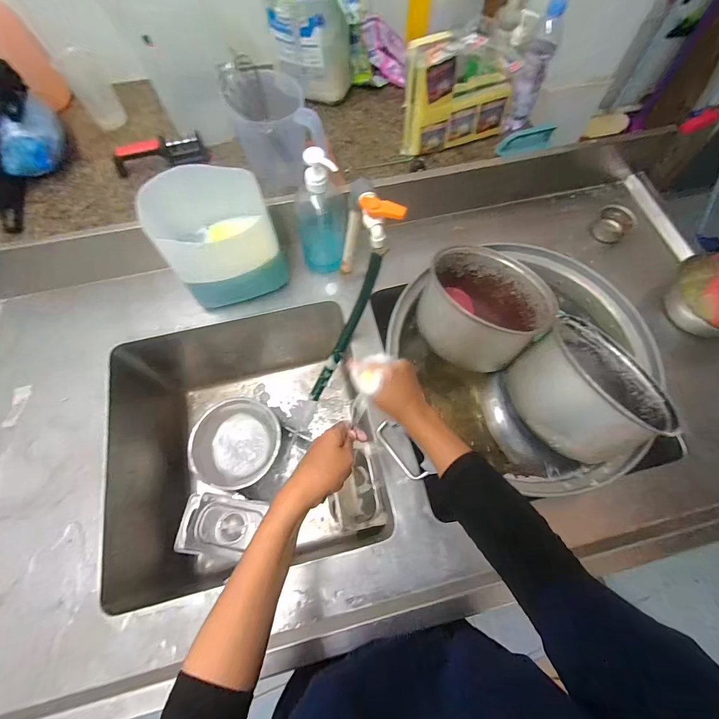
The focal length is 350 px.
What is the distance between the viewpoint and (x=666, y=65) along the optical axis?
3.870 feet

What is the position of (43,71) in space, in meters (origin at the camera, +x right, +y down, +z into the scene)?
(-0.786, -0.717, 0.879)

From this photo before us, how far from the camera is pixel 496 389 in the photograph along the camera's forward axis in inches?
24.68

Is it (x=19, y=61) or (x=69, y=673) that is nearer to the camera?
(x=69, y=673)

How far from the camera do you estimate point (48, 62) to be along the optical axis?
0.877 meters

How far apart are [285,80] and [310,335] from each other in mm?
495

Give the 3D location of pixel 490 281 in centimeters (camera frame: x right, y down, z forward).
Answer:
(27.1, -16.1, 73.0)

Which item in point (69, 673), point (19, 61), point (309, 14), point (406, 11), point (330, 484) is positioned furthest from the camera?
point (406, 11)

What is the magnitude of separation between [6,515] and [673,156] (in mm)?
2046

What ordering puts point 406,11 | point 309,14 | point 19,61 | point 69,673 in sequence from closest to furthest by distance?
point 69,673 → point 309,14 → point 19,61 → point 406,11

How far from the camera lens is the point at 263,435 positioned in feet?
2.884

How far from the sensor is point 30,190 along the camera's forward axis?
80.7 cm

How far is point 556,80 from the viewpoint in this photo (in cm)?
104.9

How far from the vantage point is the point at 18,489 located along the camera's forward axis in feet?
1.888

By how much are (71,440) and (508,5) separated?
52.58 inches

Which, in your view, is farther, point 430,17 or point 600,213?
point 430,17

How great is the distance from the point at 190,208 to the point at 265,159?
0.219 m

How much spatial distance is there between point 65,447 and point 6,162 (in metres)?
0.638

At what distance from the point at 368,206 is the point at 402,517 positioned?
0.476 m

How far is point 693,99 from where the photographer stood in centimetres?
113.3

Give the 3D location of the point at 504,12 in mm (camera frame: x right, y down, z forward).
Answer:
(348, -831, 846)

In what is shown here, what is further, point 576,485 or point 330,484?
point 576,485

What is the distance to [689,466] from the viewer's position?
1.939 ft
